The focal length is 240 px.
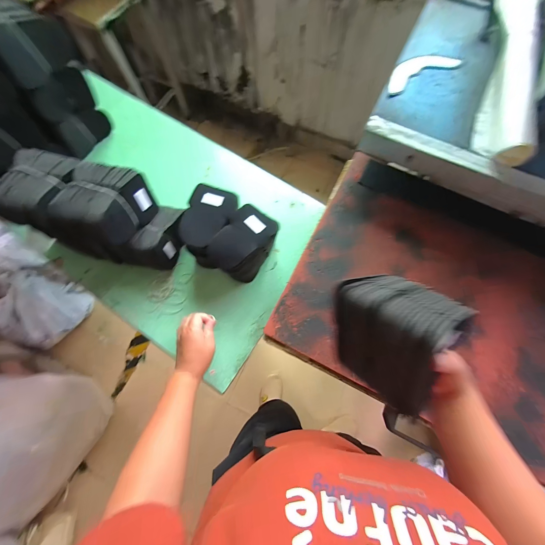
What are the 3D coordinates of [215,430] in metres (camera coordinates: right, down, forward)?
(-0.258, 0.718, 1.087)

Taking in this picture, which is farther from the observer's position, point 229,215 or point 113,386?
point 113,386

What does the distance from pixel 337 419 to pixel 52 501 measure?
4.166ft

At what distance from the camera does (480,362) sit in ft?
1.540

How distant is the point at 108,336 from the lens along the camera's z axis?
1266mm

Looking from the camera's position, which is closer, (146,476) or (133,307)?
(146,476)

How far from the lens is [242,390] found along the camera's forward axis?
1211 millimetres

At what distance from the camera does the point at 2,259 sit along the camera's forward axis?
1.077 m

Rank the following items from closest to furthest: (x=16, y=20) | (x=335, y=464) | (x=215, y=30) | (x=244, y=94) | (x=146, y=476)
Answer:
(x=335, y=464) → (x=146, y=476) → (x=16, y=20) → (x=215, y=30) → (x=244, y=94)

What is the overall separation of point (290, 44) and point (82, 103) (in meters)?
0.997

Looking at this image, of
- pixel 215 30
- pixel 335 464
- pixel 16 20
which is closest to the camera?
pixel 335 464

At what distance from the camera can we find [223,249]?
486 mm

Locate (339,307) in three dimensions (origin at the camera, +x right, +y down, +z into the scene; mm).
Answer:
(88, 46, 314)

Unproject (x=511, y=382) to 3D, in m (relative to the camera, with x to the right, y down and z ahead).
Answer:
(0.452, 0.208, 0.452)

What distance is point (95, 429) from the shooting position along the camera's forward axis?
1.029 m

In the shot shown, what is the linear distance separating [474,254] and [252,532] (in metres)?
0.613

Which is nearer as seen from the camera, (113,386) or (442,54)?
(442,54)

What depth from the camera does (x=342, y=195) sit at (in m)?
0.570

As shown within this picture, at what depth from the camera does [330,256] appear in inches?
20.54

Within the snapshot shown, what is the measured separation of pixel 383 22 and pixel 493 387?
4.037 ft

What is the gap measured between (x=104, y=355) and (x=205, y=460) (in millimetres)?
730

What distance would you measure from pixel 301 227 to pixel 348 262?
0.167 meters

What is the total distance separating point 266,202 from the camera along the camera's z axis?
65.3 centimetres
